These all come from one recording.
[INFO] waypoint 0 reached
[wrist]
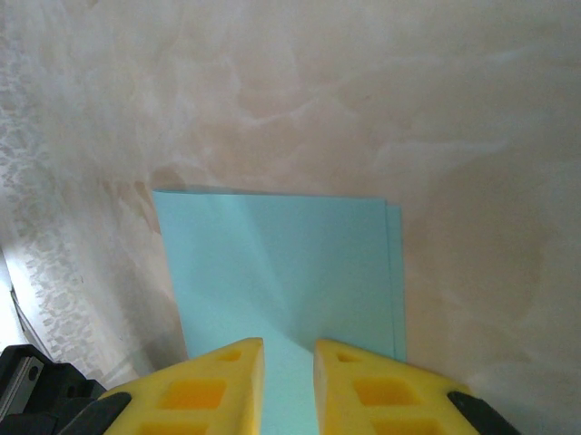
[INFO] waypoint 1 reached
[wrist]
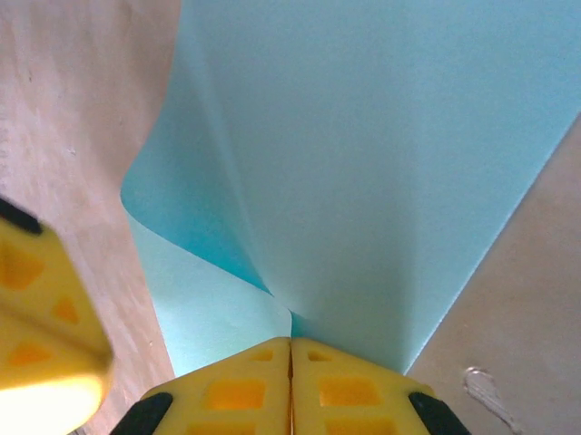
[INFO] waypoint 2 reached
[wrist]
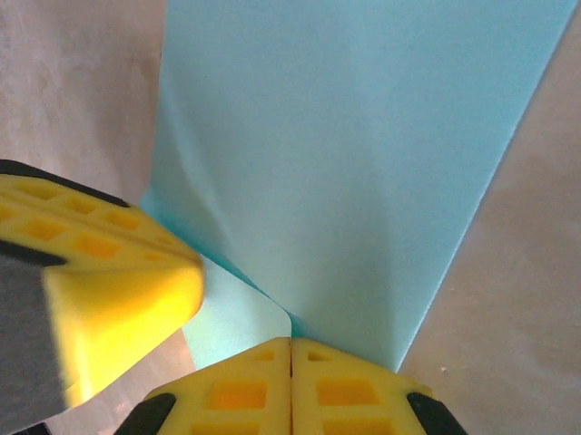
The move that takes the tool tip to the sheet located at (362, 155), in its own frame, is 1.4 centimeters right, 5.3 centimeters up and 0.3 centimeters forward.
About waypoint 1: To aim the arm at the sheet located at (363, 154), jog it 1.4 centimeters right and 5.3 centimeters up.
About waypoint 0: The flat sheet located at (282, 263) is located 2.4 centimeters from the end effector's fingertips.
